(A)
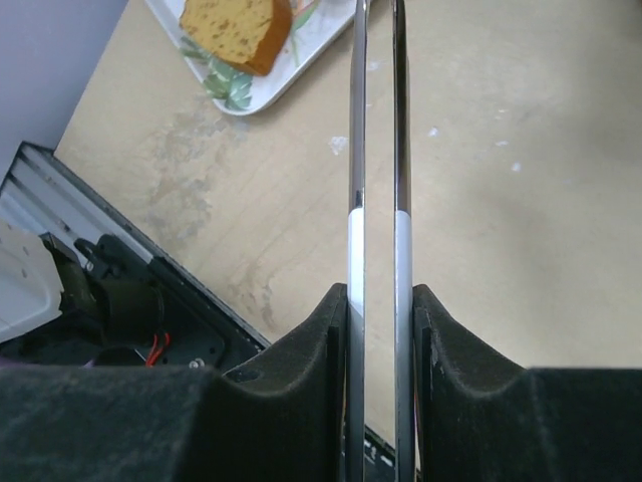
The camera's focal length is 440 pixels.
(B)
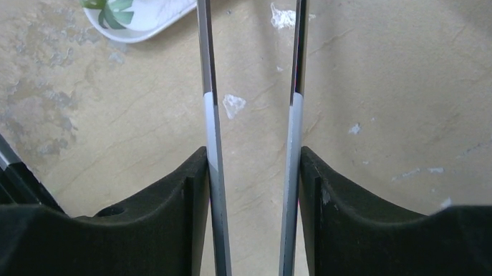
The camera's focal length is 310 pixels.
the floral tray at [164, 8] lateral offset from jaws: left by 7cm
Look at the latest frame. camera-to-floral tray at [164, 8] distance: 23cm
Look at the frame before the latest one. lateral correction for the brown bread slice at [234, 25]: left by 14cm
